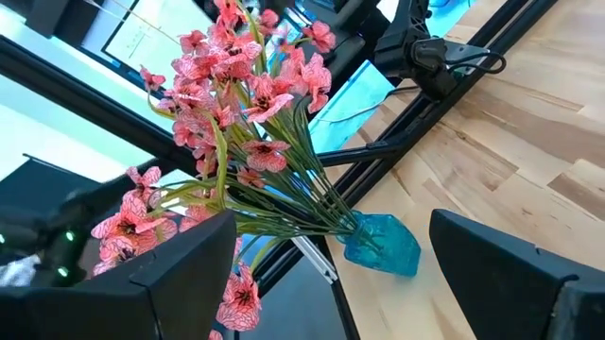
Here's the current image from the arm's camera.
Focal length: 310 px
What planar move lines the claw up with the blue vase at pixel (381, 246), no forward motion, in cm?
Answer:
right 8.0 cm and down 16.8 cm
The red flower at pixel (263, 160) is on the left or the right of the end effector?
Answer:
left
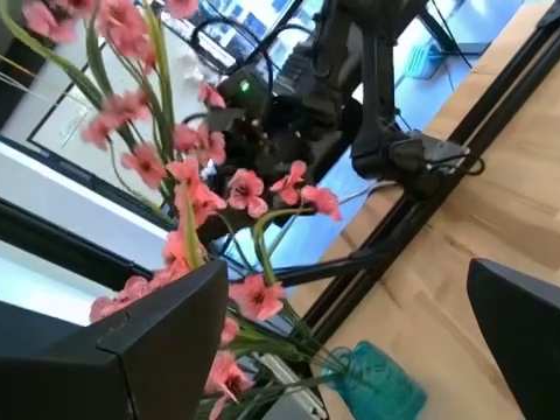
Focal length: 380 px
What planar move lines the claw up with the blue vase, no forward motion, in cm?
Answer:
right 5.9 cm and down 27.4 cm
